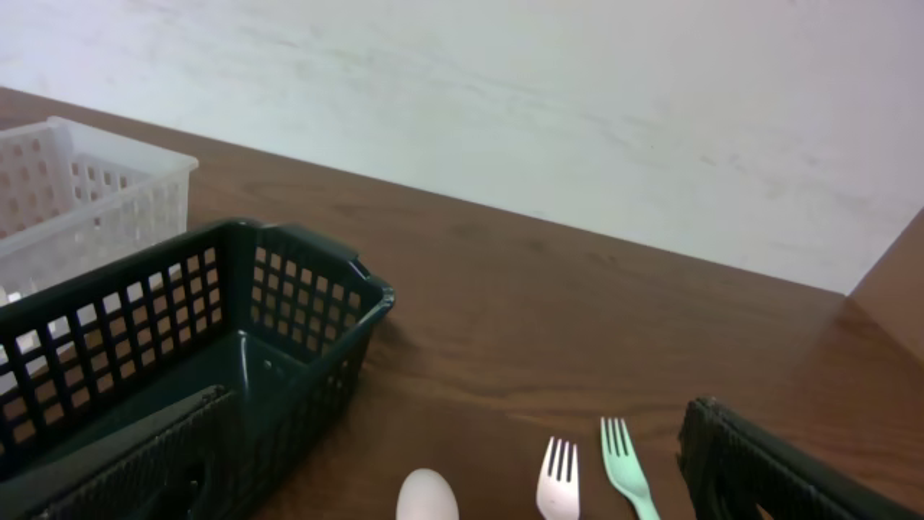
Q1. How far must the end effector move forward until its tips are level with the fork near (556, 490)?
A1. About 126mm.

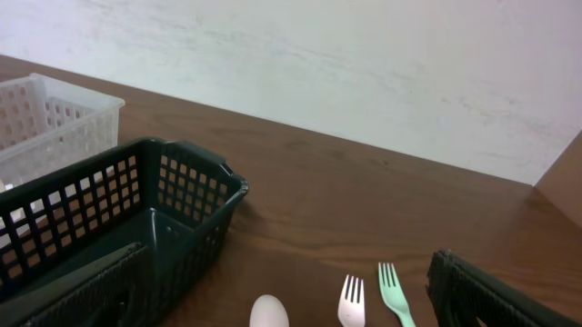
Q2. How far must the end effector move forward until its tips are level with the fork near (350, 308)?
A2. About 126mm.

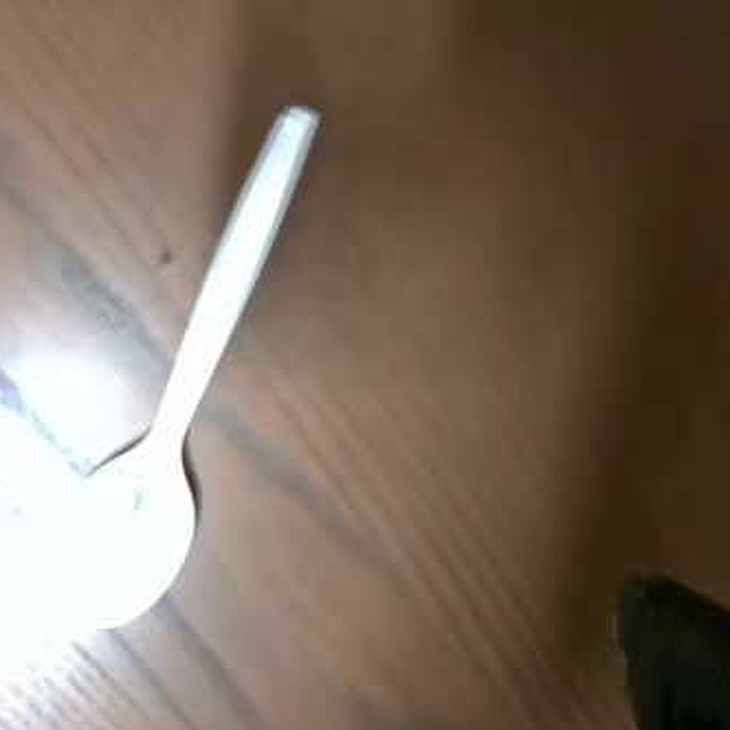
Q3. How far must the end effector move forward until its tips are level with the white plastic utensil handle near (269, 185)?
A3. About 131mm.

